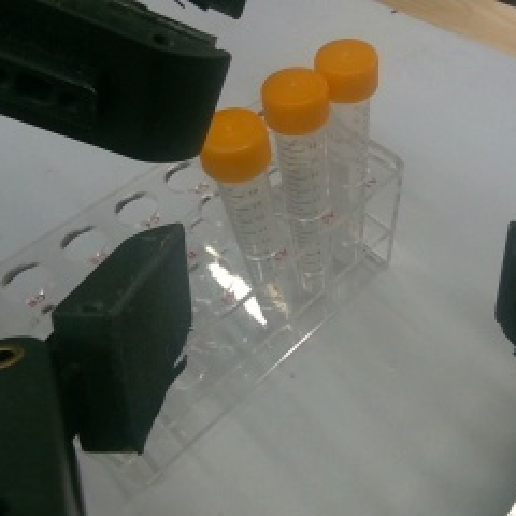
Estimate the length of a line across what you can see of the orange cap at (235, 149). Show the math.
Actual size ≈ 2.2 cm
Endpoints: (235, 108), (235, 181)
Size in the image = 181 - 108 = 73 px
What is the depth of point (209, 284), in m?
0.166
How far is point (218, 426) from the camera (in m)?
0.204
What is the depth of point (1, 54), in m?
0.075
